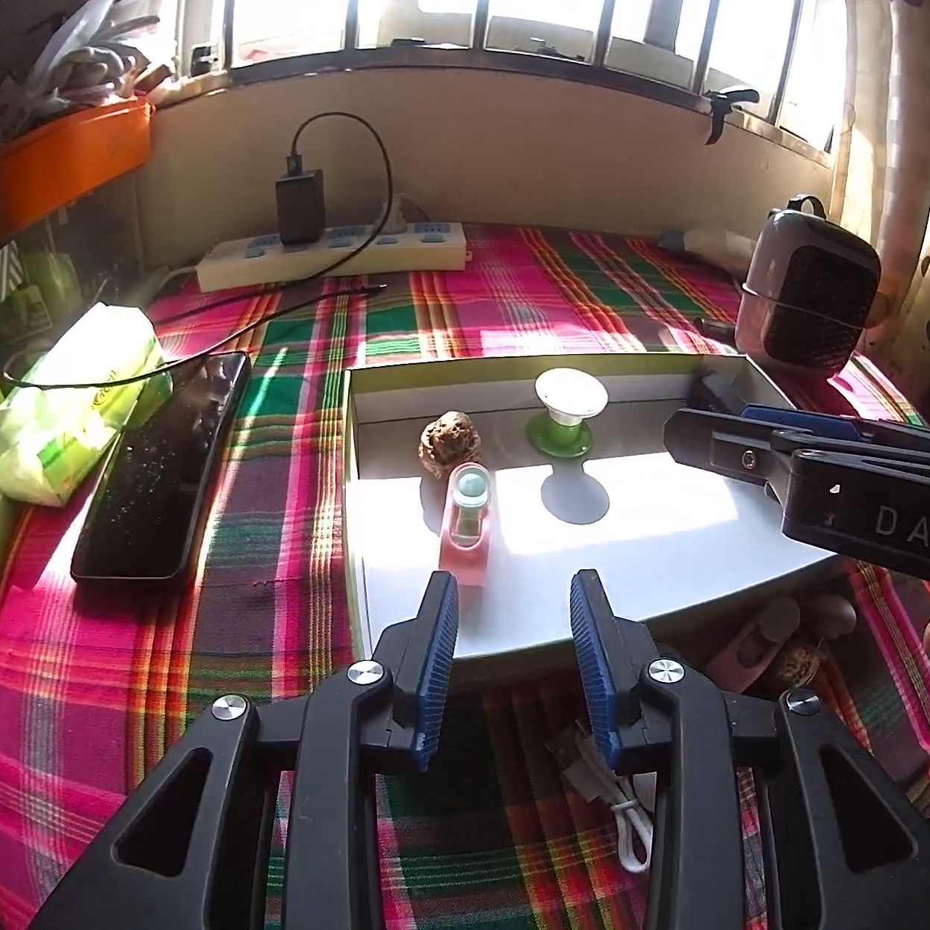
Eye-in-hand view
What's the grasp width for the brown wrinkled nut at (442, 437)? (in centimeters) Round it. roughly 3 cm
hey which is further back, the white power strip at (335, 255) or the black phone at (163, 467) The white power strip is the farther one.
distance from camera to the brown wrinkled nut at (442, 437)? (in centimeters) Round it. I'd estimate 19 cm.
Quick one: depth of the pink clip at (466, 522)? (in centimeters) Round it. The pink clip at (466, 522) sits about 17 cm away.
